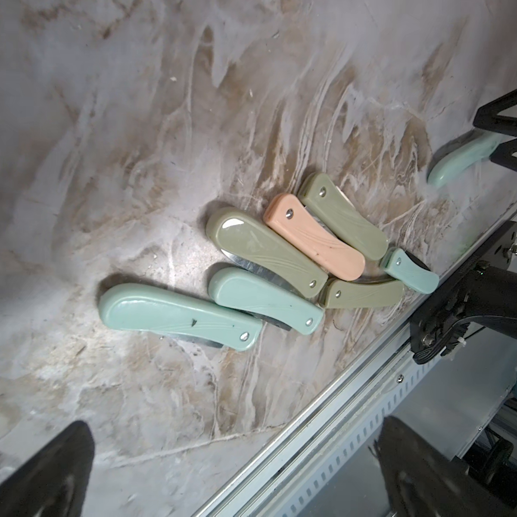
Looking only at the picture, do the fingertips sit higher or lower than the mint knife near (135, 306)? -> lower
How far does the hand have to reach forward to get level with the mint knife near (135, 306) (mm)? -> 53
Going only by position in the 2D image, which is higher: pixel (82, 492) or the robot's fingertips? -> the robot's fingertips
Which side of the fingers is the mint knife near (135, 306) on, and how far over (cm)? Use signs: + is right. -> -4.7
